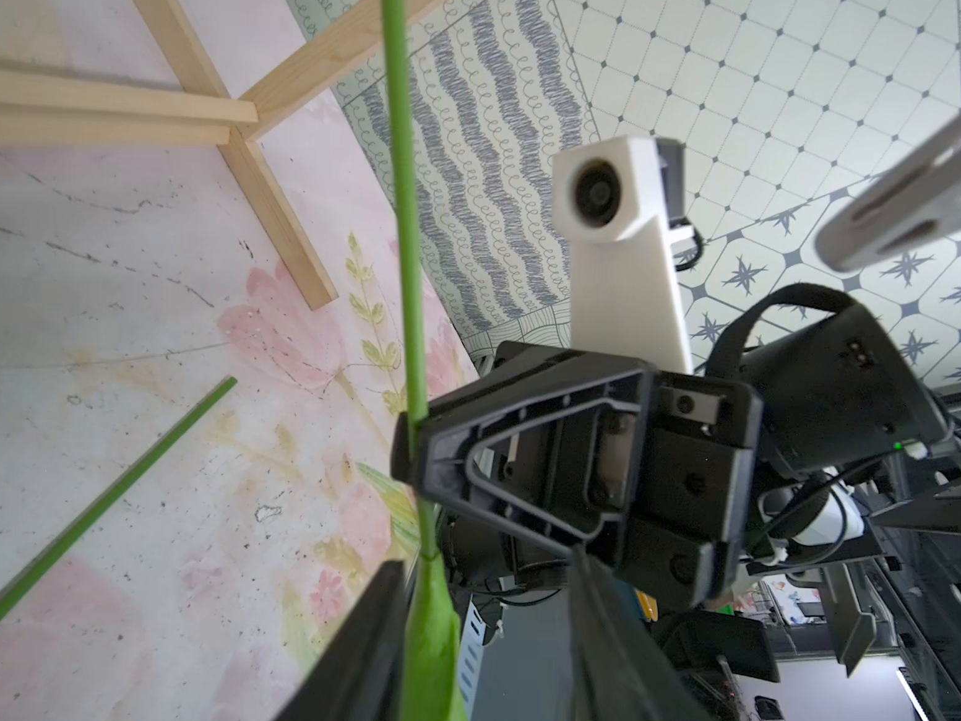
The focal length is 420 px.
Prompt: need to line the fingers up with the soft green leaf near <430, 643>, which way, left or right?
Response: With the gripper as reference, the soft green leaf near <430, 643> sits to the left.

